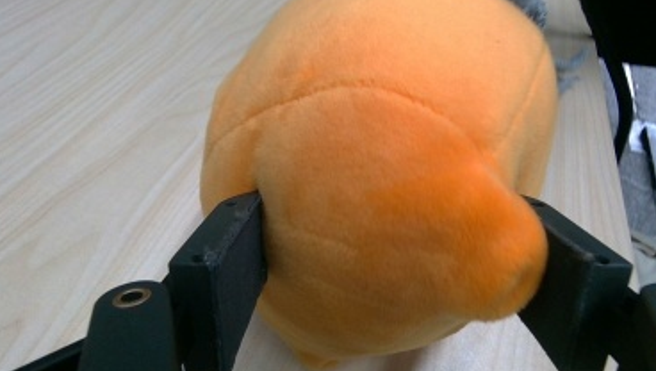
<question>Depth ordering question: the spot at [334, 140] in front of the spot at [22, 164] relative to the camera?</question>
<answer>yes</answer>
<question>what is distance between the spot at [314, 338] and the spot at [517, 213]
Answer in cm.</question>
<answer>about 5.6 centimeters</answer>
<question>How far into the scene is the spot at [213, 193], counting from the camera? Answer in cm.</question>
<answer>about 10.5 centimeters</answer>
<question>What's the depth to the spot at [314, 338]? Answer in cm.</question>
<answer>about 9.5 centimeters</answer>
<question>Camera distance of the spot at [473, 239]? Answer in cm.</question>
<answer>about 6.9 centimeters</answer>
